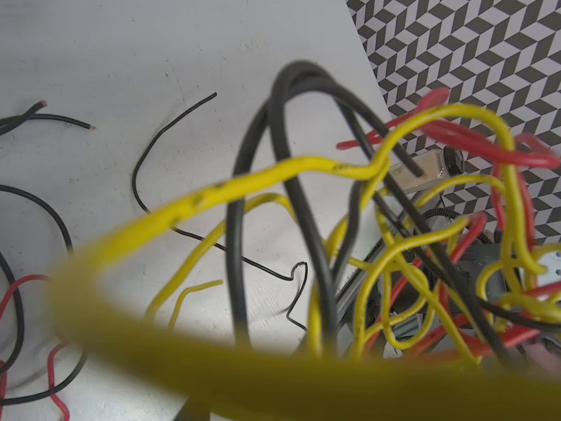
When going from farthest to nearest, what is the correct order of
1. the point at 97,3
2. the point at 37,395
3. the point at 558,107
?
the point at 558,107, the point at 97,3, the point at 37,395

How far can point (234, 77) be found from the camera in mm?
344

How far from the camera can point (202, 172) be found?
0.929ft

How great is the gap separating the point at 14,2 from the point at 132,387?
0.26 metres

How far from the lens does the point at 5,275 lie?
0.553 feet

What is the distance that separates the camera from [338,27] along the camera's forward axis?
549 millimetres

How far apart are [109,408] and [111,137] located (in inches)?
7.13

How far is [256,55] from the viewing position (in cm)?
38.0

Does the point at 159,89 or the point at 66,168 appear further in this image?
the point at 159,89

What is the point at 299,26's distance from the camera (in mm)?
460

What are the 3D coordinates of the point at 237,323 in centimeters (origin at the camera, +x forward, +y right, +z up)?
(9.3, -1.4, -3.4)

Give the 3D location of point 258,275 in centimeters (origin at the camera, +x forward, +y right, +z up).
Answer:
(29.8, -2.2, -6.3)

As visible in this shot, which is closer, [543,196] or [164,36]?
[164,36]

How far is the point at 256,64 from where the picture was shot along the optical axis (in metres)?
0.38

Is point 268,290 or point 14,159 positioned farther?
point 268,290

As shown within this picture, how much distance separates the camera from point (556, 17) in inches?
18.39

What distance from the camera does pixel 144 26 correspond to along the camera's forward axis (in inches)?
11.05

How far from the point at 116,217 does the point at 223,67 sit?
198 mm

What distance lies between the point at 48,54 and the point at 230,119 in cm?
15.6

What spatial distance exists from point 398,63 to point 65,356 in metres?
0.66

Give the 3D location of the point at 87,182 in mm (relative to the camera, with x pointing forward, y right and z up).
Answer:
(212, -139, 18)

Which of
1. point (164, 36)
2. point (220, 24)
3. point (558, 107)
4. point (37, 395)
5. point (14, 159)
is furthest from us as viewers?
point (558, 107)

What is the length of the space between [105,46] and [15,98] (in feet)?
0.27
